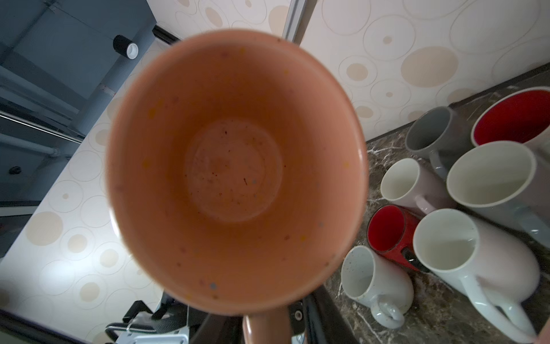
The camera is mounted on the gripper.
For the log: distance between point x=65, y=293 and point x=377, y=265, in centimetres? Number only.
94.9
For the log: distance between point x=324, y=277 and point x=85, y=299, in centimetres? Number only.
94.4
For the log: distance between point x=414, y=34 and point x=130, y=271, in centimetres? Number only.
102.9
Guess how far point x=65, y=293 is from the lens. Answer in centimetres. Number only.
63.4
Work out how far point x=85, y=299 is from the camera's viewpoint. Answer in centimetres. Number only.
64.1
